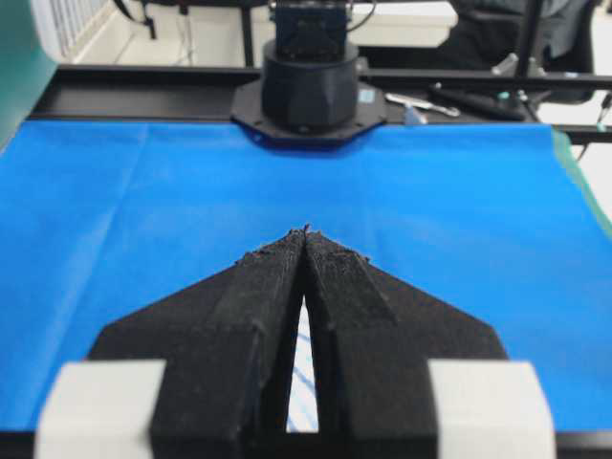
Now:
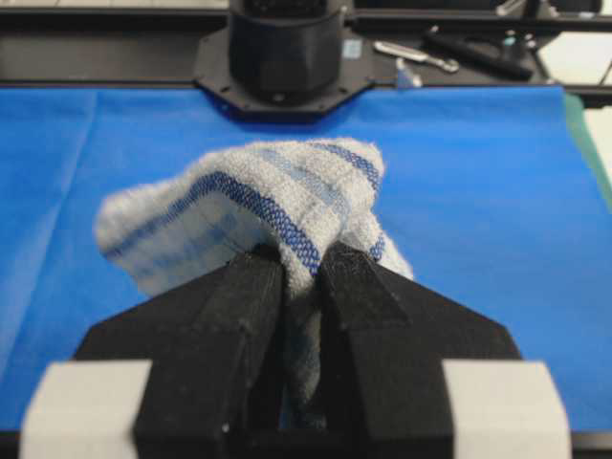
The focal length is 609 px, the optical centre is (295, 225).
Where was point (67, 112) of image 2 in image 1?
[122, 140]
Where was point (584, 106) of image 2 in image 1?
[571, 142]
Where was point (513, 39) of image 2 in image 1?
[507, 94]
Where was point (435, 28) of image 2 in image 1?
[439, 84]
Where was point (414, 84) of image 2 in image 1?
[420, 122]
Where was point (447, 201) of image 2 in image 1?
[449, 209]
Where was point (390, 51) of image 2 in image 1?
[400, 100]
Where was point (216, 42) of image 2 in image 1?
[250, 89]
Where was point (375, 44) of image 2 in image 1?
[386, 95]
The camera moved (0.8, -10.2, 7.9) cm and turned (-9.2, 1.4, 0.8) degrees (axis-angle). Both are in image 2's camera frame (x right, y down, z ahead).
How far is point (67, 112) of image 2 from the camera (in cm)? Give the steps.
In image 1: (122, 140)
Lens distortion: small
Corrected for the turn = (122, 140) rotated by (9.2, -1.4, -0.8) degrees = (97, 39)
Shift in y = 39 − 112 = -73 px
Pixels from centre = 39 − 225 = -186 px
Depth = (focal length × move down − pixels from centre × move ahead) / shift = (609 × (-10.2) − (-186) × 7.9) / (-73) = (-6211.8 − (-1469.4)) / (-73) = -4742.4 / (-73) = 65.0 cm
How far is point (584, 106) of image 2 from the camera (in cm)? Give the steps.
In image 1: (571, 142)
Lens distortion: small
Corrected for the turn = (571, 142) rotated by (9.2, -1.4, -0.8) degrees = (561, 37)
Shift in y = 37 − 106 = -69 px
Pixels from centre = 37 − 225 = -188 px
Depth = (focal length × move down − pixels from centre × move ahead) / shift = (609 × (-10.2) − (-188) × 7.9) / (-69) = (-6211.8 − (-1485.2)) / (-69) = -4726.6 / (-69) = 68.5 cm
